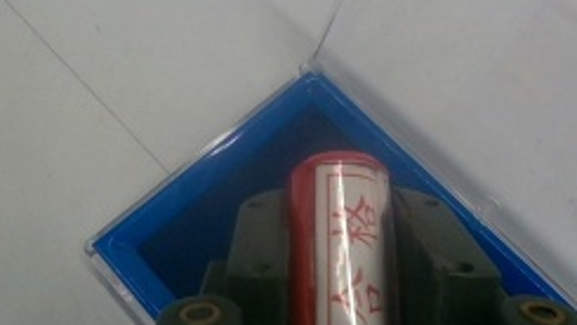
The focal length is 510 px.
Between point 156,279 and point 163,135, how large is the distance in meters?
0.05

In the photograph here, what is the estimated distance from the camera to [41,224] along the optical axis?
15.3 centimetres

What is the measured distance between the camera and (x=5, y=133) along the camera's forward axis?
0.542 ft

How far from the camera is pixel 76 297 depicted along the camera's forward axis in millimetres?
145

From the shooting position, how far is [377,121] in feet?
0.56

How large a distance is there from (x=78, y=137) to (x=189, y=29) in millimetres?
53

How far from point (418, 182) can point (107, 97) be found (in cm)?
10.3

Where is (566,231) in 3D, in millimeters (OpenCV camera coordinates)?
(86, 22, 155)

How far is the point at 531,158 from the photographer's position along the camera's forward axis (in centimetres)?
16.5

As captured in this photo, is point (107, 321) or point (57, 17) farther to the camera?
point (57, 17)

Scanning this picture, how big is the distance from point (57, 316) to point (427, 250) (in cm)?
11.3

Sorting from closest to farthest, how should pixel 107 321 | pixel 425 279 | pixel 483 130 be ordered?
1. pixel 425 279
2. pixel 107 321
3. pixel 483 130

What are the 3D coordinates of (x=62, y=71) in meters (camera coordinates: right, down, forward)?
(-0.076, -0.030, 0.175)

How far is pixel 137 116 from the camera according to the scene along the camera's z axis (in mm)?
169

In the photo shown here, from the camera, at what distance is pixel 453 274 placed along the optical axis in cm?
7.0

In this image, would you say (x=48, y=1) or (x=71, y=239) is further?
(x=48, y=1)

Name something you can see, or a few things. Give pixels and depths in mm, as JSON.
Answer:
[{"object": "red cylindrical stamp", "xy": [342, 269], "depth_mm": 85}]

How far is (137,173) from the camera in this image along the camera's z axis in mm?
161
